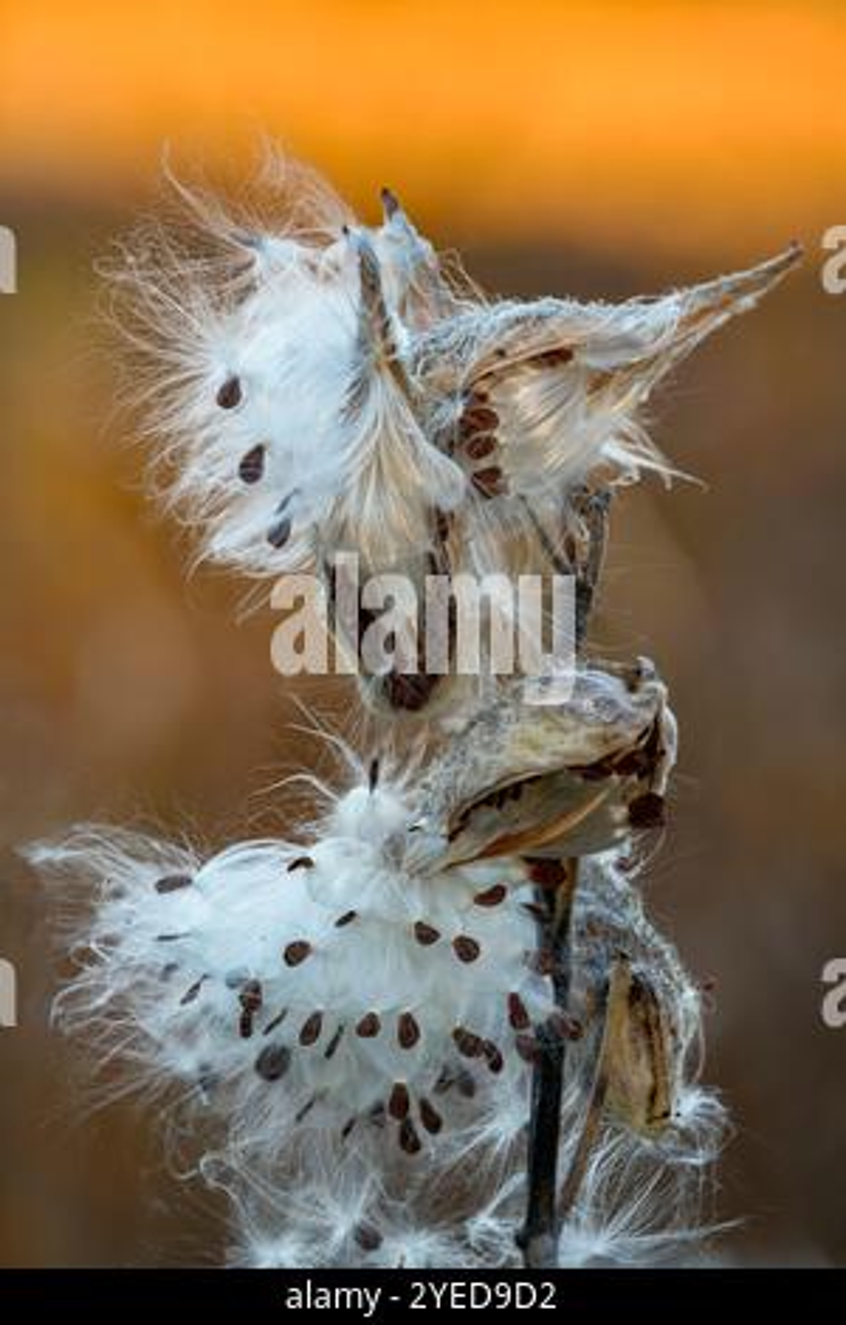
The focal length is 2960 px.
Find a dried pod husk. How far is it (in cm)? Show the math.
Location: (548, 771)
Edge pixels: (407, 849), (669, 711)
Apparent size = sqrt((669 - 407)^2 + (849 - 711)^2) = 296 px
Physical size ≈ 6.8 cm
Distance from the camera = focal length * physical size / apparent size = 2960 * 6.8 / 296 = 68.0 cm
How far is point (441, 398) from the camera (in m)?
0.694
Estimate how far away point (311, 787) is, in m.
0.754
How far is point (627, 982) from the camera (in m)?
0.713
